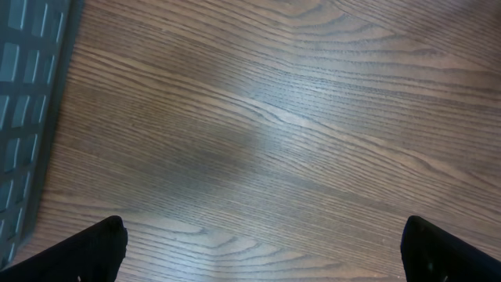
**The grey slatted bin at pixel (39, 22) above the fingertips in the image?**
yes

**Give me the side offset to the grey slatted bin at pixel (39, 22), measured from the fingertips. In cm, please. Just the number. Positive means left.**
15.9

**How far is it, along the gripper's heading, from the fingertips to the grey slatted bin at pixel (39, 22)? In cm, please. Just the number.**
13.8

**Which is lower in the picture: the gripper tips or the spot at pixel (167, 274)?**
the spot at pixel (167, 274)

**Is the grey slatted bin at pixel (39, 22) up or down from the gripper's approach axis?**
up

